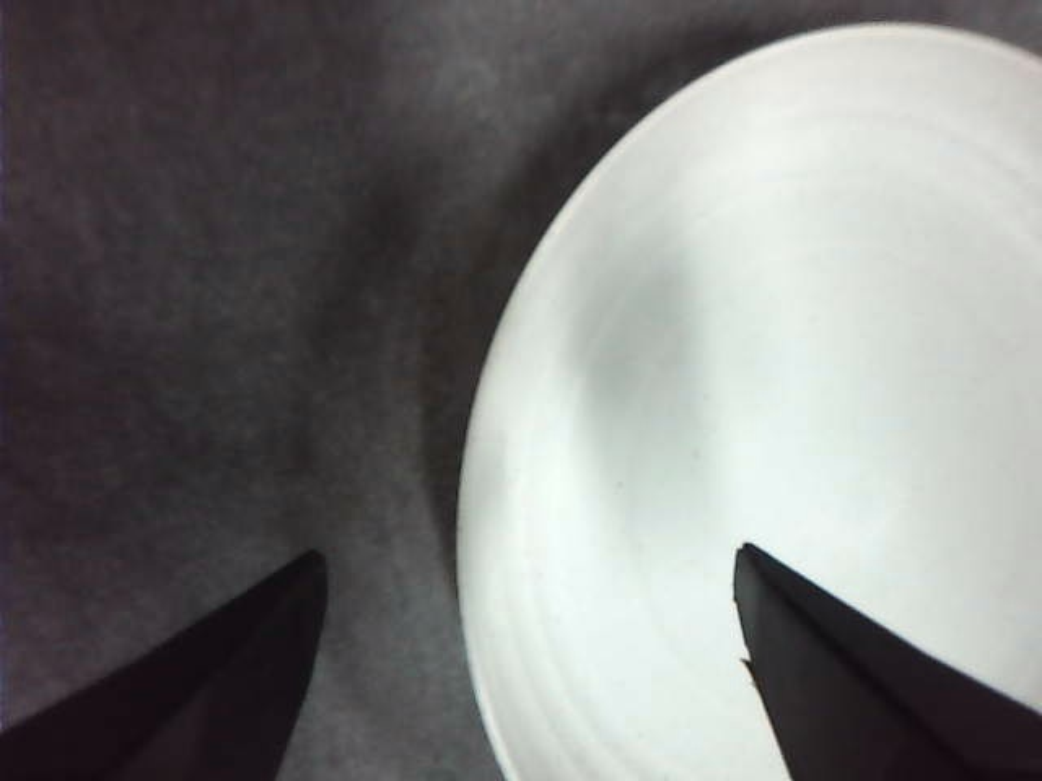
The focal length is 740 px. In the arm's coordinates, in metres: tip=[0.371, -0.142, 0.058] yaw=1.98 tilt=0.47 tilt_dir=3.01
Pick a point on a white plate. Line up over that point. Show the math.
White plate: at (769, 337)
Going straight down, the gripper lands at: (513, 549)
Gap right in the picture ≈ 0.063 m
Gap up in the picture ≈ 0.044 m
Picture right, in the arm's axes = (cos(yaw), sin(yaw)) = (cos(1.98), sin(1.98)) = (-0.398, 0.917)
Picture up, in the arm's axes = (-sin(yaw), cos(yaw)) = (-0.917, -0.398)
Move = gap right * picture right + gap up * picture up = 0.063 * (-0.398, 0.917) + 0.044 * (-0.917, -0.398) = (-0.065, 0.040) m
New position = tip + move = (0.371, -0.142) + (-0.065, 0.040) = (0.306, -0.102) m
Distance to move = sqrt((-0.065)^2 + 0.040^2) = 0.076 m
Lined up already (within 0.02 m)? 0.076 >= 0.02, so no
